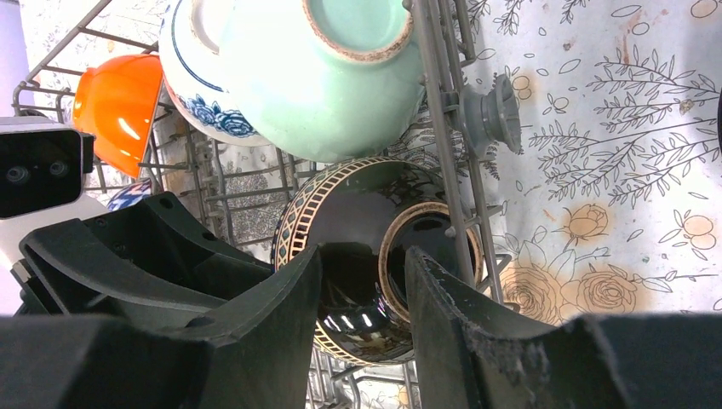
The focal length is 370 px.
Q: For someone facing the lens head-on, which arm, left or right, could reach the orange bowl at pixel (118,87) without crossing their body?
A: Right.
Q: Would a gripper nudging the orange bowl at pixel (118,87) straight to the image's closest side edge push it right or left?
A: Left.
